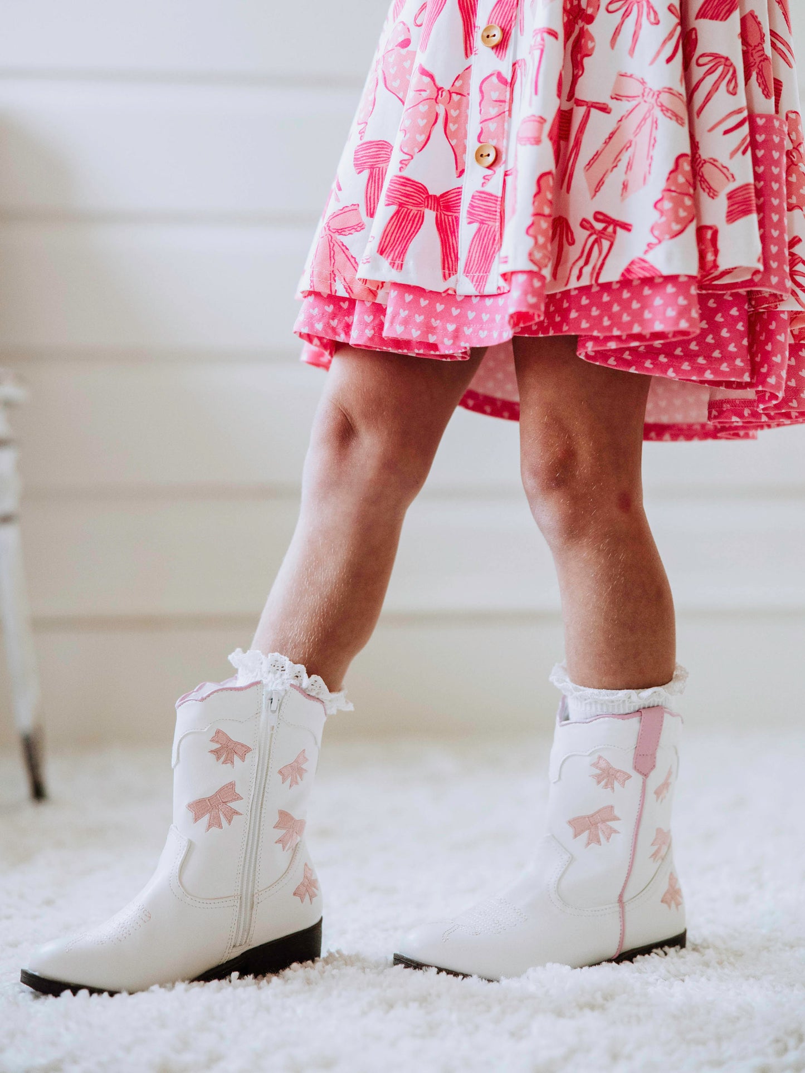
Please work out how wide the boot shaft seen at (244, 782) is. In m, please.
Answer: 0.092m
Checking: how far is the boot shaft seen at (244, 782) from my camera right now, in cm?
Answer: 87.0cm
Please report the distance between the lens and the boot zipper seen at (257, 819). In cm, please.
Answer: 87.2cm
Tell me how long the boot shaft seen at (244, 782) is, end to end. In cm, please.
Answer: 14.9cm
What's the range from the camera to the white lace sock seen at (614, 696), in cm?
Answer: 88.4cm
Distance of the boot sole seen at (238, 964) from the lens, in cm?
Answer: 86.7cm
